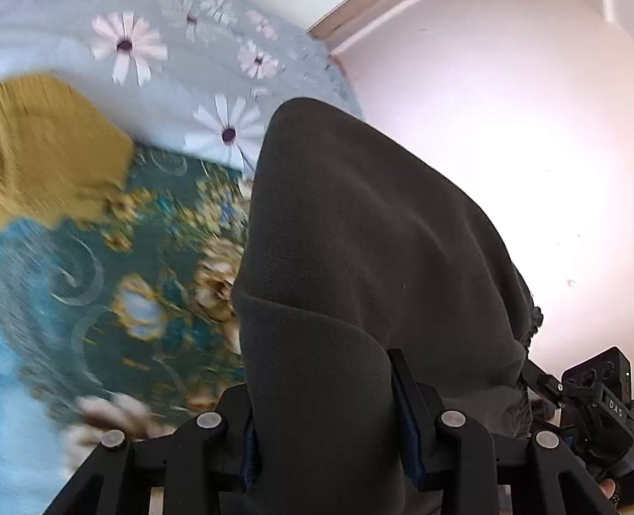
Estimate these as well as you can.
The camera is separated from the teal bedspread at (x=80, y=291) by 323 millimetres.
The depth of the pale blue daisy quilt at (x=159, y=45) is 485 millimetres.
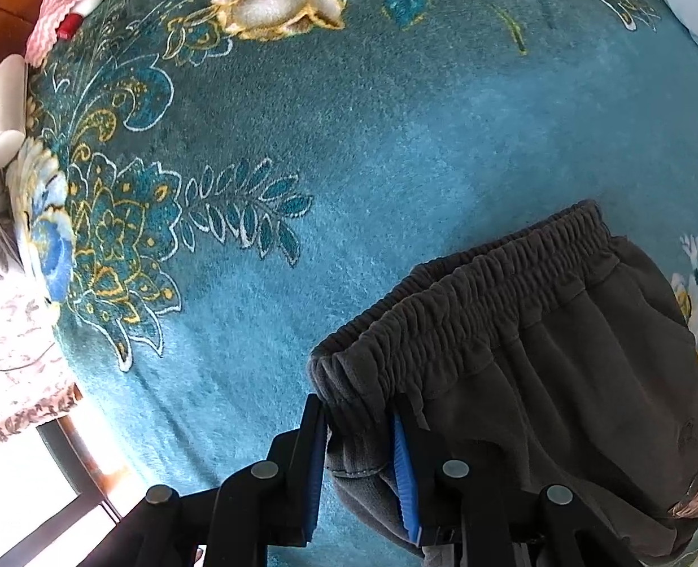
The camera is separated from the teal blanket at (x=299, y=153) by 212 millimetres.
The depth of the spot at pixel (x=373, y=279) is 211 millimetres.
